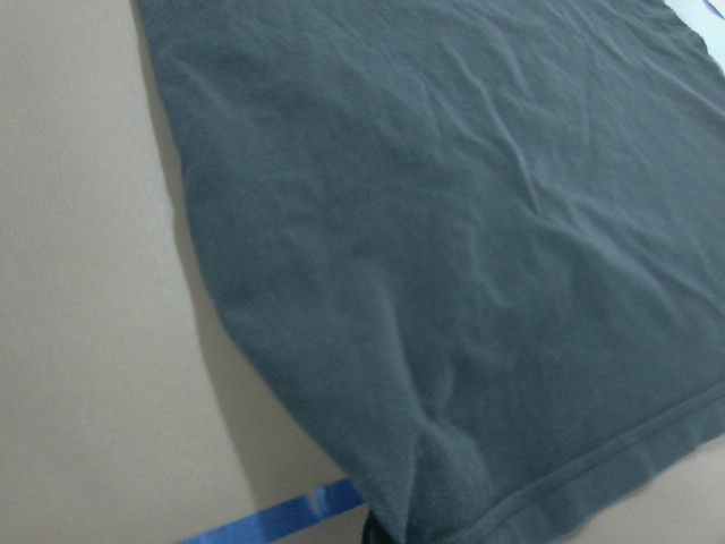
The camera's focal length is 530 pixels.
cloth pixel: <453, 227>
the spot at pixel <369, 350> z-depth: 211 mm
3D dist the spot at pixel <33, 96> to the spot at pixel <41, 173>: 42 mm
